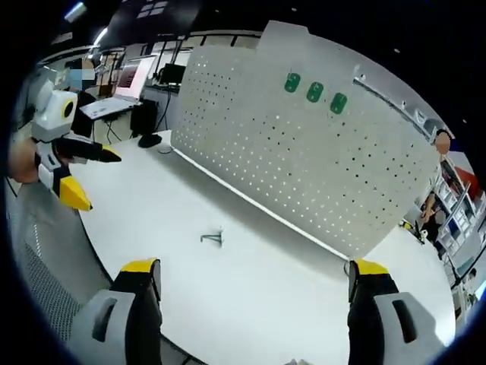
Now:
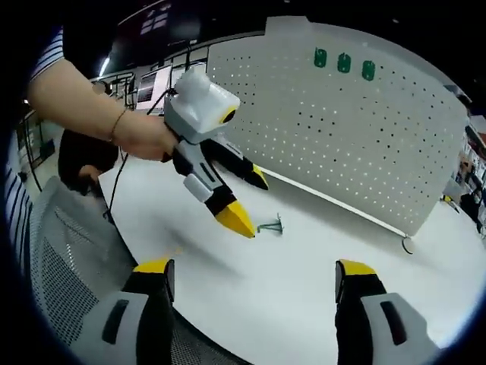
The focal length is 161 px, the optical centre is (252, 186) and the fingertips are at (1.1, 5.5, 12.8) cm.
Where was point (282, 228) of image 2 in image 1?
[221, 240]
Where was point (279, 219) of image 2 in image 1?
[221, 231]
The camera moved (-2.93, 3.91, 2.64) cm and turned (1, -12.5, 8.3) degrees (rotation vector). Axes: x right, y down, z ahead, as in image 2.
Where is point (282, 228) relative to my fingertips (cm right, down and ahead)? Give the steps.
Same point in image 1: (221, 240)
Lens distortion: too large to triangulate
Estimated depth ≈ 27.0 cm
Right of the camera ≈ 5.1 cm
Down from the camera ≈ 7.3 cm
From the fingertips = (right, down, depth) − fingertips = (5.1, 7.3, 27.0) − (1.1, 5.5, 12.8) = (4.0, 1.8, 14.2) cm
Between the fingers? no
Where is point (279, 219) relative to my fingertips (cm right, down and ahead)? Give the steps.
Same point in image 1: (221, 231)
Lens distortion: too large to triangulate
Estimated depth ≈ 28.8 cm
Right of the camera ≈ 5.0 cm
Down from the camera ≈ 6.0 cm
From the fingertips = (right, down, depth) − fingertips = (5.0, 6.0, 28.8) − (1.1, 5.5, 12.8) = (3.9, 0.5, 16.0) cm
Between the fingers? no
